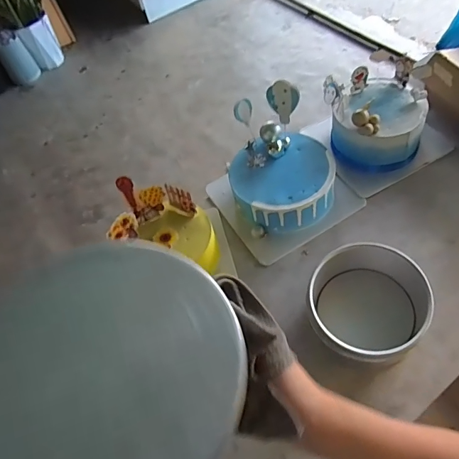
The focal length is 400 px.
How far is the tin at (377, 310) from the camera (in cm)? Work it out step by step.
Edges: (306, 302), (433, 302)
True size ≈ 21.1 cm
Apparent size = 433 − 306 = 127 px
Distance from the camera = focal length × true size ÷ apparent size = 400 × 21.1 ÷ 127 = 66.5 cm
